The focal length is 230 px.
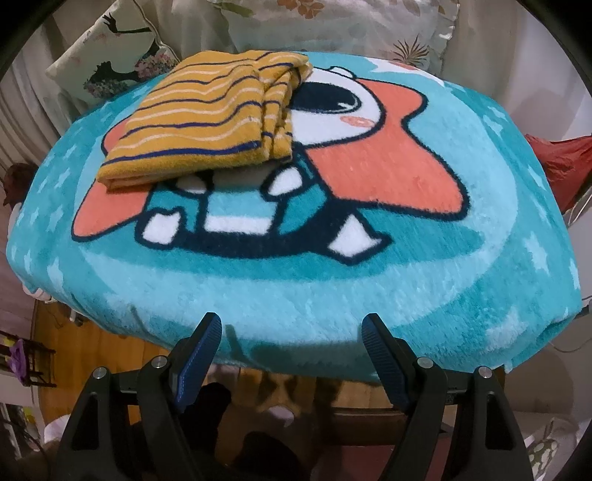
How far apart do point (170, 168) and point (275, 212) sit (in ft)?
0.32

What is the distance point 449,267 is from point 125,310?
0.25 meters

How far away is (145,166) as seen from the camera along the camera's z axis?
15.8 centimetres

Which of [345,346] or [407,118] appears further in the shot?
[407,118]

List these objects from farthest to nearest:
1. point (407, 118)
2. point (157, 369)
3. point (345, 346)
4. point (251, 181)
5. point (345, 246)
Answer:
point (407, 118), point (251, 181), point (345, 246), point (345, 346), point (157, 369)

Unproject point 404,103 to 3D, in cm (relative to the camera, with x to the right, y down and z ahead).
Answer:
(15.0, -20.2, 22.7)

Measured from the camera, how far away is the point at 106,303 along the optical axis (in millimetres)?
147

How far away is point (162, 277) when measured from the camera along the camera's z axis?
14.9cm

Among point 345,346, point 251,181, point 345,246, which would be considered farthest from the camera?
point 251,181

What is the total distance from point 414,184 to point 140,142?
25.8 cm

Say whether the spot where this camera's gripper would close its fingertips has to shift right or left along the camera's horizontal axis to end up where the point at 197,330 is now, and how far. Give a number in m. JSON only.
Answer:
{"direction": "left", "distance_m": 0.044}

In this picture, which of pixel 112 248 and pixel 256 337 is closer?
pixel 256 337

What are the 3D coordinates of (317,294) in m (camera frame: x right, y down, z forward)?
(0.016, 0.025, 0.140)

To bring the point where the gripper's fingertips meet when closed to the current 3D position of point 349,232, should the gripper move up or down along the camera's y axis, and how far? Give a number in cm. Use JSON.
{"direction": "up", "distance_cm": 5.2}

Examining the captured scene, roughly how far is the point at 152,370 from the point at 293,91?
316 mm

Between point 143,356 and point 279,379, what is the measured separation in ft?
2.06

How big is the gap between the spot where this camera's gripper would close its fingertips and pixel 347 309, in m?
0.03

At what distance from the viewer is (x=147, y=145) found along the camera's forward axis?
0.16 m

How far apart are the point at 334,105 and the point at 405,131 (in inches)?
3.50

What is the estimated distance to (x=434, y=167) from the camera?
17.9cm

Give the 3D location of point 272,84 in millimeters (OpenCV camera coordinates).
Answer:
(-20, -172, 184)

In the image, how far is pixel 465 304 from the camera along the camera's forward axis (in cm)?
12.7

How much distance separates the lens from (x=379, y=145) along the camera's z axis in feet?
0.63

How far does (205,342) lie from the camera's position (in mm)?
88

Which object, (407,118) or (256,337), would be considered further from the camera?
(407,118)

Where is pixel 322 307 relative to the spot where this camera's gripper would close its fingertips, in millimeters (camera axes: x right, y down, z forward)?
(17, -4, 7)

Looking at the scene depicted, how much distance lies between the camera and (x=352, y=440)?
0.57 meters
